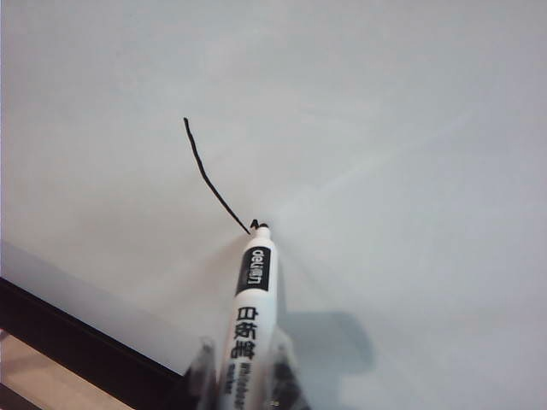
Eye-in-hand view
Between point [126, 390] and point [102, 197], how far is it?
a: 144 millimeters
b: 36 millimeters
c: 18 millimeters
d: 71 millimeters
a
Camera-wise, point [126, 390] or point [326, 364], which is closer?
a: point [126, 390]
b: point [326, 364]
b
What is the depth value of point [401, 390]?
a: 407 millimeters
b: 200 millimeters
b
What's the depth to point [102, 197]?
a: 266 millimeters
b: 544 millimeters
a
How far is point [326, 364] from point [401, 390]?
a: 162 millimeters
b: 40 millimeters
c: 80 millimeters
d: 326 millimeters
b
